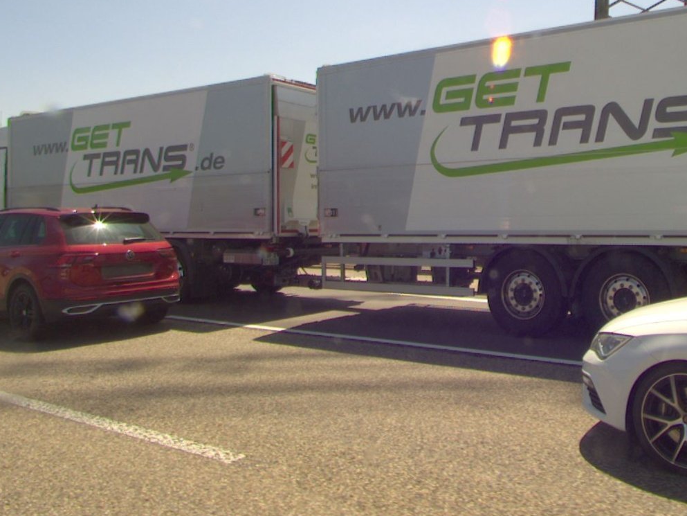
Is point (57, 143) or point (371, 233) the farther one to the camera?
point (57, 143)

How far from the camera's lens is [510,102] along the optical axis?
8078 millimetres

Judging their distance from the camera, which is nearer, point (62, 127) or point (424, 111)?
point (424, 111)

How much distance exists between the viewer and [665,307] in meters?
4.34

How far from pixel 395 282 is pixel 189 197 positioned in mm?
4046

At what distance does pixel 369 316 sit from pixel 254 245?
298 cm

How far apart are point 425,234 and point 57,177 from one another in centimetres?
917

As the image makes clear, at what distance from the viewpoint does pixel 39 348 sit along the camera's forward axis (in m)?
8.80

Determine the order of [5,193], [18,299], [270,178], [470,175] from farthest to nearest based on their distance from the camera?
[5,193] > [270,178] > [18,299] > [470,175]

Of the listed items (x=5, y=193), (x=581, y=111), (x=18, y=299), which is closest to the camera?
(x=581, y=111)

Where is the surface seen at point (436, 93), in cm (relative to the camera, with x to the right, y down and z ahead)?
(123, -208, 883)

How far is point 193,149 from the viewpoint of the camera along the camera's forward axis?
12.2 m

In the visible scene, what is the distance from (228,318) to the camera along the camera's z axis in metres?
10.8

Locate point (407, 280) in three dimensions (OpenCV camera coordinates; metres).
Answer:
(1.04, 0.36, 10.83)

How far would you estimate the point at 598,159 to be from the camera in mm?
7369

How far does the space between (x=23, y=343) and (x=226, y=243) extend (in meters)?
3.78

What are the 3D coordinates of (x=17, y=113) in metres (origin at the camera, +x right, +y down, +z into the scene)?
(-6.97, -3.07, 16.28)

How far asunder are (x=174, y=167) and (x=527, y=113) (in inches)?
276

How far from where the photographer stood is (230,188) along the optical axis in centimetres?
1157

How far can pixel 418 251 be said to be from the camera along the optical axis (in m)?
9.88

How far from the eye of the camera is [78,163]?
1461 centimetres

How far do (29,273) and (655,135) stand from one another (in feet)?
24.9
